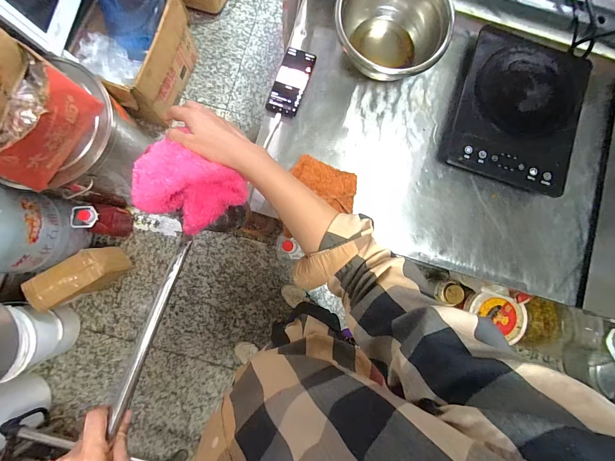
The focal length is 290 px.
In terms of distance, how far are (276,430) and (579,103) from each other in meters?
0.910

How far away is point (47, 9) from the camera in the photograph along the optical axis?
0.981 meters

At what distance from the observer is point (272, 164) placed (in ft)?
1.275

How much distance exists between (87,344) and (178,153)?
1380 mm

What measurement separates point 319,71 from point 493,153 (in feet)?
1.436

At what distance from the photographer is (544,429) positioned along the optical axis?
0.140m

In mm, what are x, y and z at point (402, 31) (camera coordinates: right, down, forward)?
(228, -477, 697)

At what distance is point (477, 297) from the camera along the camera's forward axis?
1236 mm

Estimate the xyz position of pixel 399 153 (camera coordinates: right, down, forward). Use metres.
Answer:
(0.215, -0.181, 0.680)

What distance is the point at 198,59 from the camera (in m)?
1.484

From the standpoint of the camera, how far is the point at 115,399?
129.3 cm

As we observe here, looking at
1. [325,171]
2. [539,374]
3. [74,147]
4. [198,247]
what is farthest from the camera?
[198,247]

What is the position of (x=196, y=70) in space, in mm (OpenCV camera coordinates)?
(-563, -811, 1468)

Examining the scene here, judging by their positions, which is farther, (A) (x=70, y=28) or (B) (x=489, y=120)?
(A) (x=70, y=28)

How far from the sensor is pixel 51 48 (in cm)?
100.8

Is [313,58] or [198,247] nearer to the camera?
[313,58]

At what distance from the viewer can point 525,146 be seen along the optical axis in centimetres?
63.8

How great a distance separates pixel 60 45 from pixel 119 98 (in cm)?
22.4

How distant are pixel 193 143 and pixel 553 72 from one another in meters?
0.796

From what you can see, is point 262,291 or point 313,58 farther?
point 262,291

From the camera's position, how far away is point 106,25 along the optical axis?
3.762 feet

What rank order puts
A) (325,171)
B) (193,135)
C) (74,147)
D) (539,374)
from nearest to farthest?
(539,374), (193,135), (325,171), (74,147)

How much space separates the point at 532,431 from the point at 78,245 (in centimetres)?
150.7
